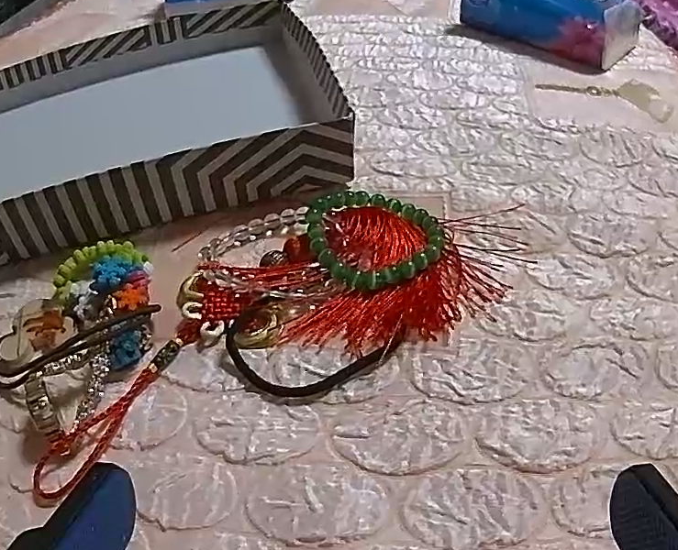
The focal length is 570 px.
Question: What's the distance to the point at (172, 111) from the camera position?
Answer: 0.353m.

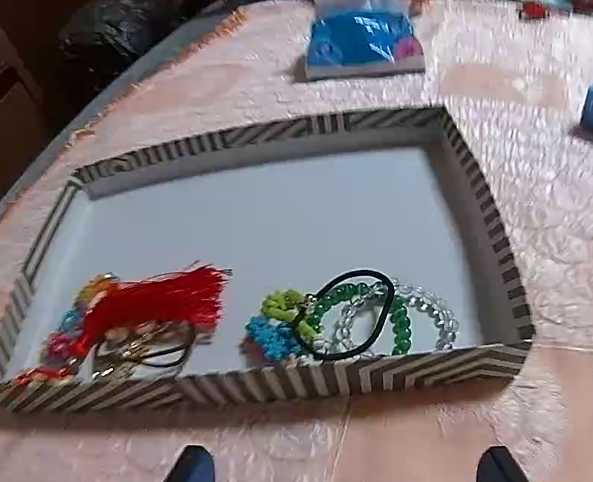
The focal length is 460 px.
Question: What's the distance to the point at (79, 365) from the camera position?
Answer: 0.275m.

